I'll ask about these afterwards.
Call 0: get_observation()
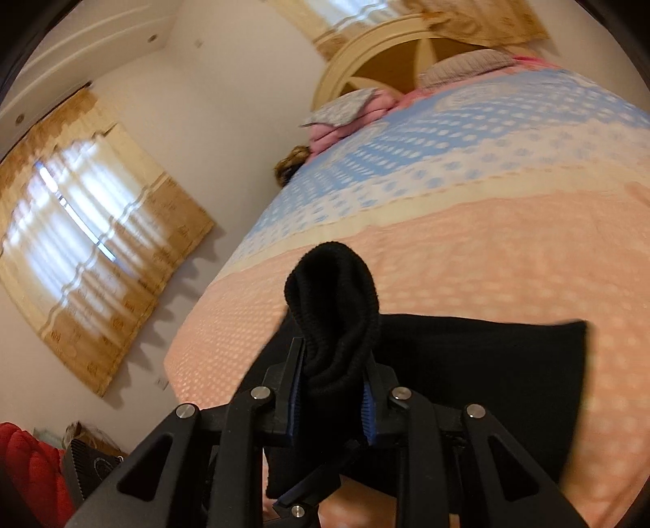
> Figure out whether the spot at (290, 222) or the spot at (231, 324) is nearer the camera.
The spot at (231, 324).
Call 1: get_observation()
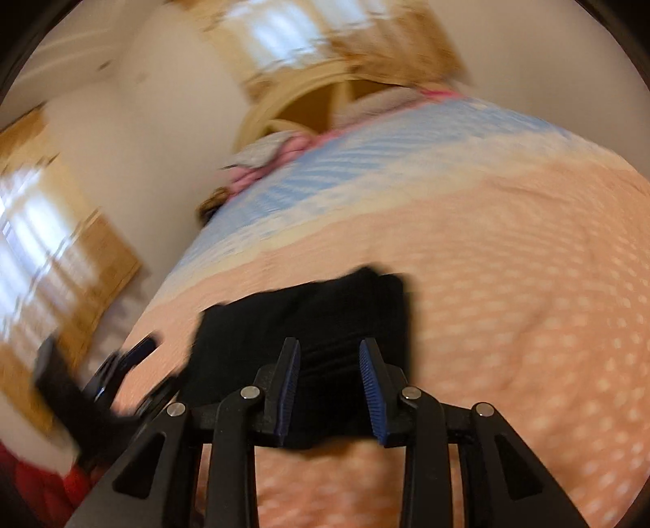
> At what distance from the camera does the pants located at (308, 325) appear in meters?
0.234 m.
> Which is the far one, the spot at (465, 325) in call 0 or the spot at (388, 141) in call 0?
The spot at (388, 141) in call 0.
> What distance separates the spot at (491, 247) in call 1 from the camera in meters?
0.197 m.
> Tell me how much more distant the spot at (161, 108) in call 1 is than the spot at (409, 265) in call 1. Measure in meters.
1.265 m.
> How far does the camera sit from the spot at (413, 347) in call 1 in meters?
0.173 m.
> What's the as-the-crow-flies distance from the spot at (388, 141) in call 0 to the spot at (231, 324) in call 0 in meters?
0.708 m.
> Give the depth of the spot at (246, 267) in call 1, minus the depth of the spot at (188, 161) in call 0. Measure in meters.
-1.094 m.
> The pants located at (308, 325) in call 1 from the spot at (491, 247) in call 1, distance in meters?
0.191 m.
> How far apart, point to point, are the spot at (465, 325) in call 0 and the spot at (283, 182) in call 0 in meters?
1.924 m.
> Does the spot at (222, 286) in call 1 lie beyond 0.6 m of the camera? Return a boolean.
False
